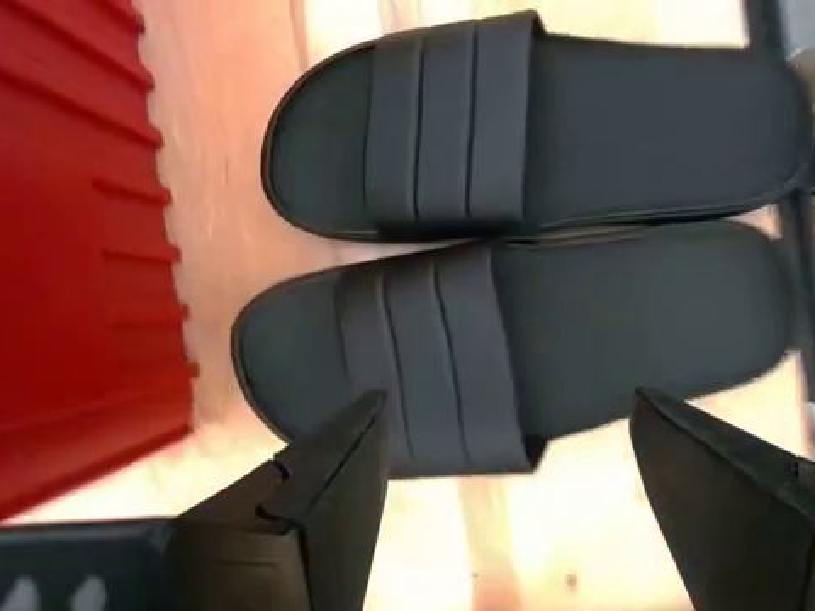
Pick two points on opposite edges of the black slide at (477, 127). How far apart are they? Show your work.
Physical span ≈ 26.8 cm
Edge pixels: (264, 149), (805, 95)
Apparent span = √((805 − 264)² + (149 − 95)²) = 544 px
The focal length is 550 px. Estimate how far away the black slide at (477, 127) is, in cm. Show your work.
Depth = focal length × physical span ÷ apparent span = 550 × 26.8 ÷ 544 = 27.1 cm
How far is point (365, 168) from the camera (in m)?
0.265
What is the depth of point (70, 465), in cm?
20.3
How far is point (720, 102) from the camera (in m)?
0.264
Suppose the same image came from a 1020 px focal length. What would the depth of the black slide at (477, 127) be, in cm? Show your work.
Depth = focal length × physical span ÷ apparent span = 1020 × 26.8 ÷ 544 = 50.2 cm
